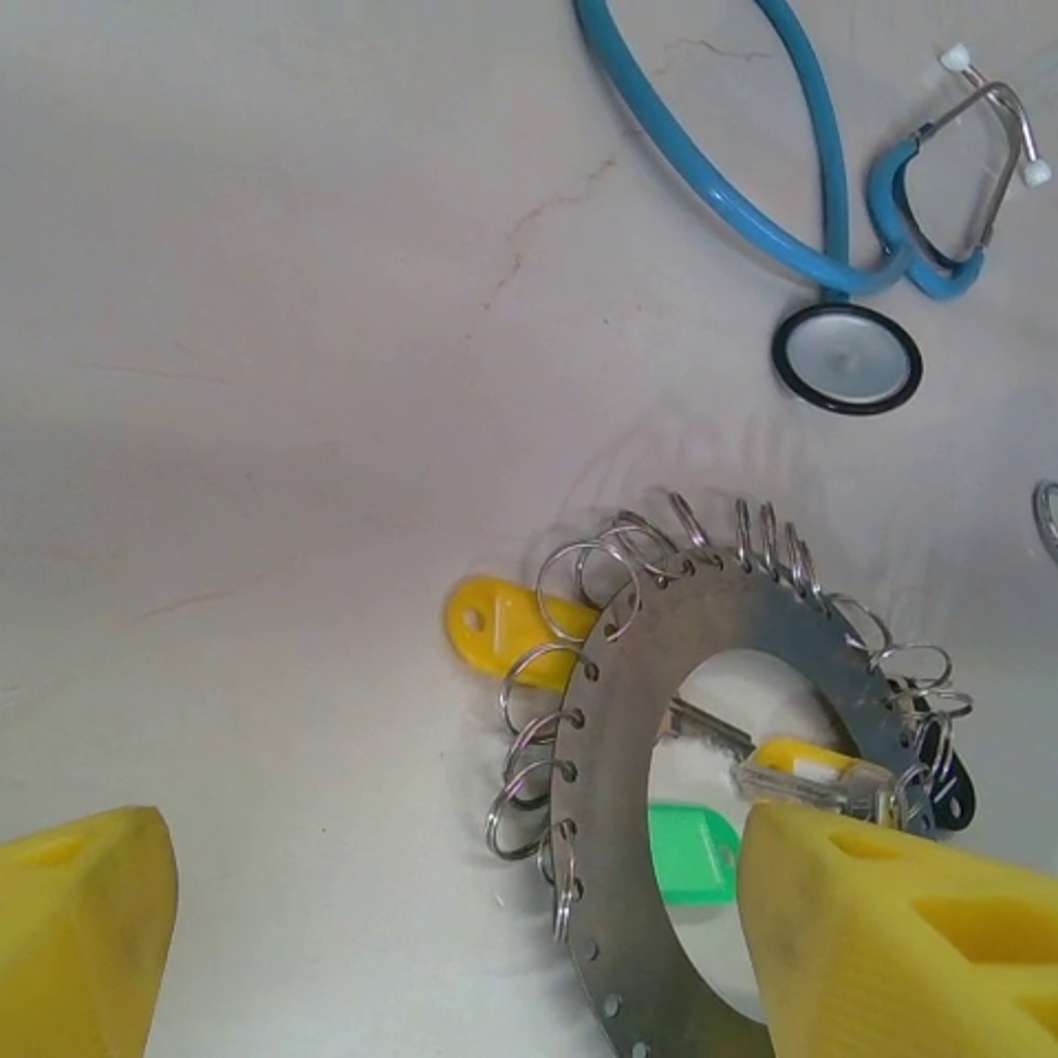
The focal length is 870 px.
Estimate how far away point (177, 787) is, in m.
0.15
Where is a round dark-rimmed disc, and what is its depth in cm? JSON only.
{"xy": [845, 358], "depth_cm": 28.3}
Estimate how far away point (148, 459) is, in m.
0.16
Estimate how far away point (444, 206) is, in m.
0.22
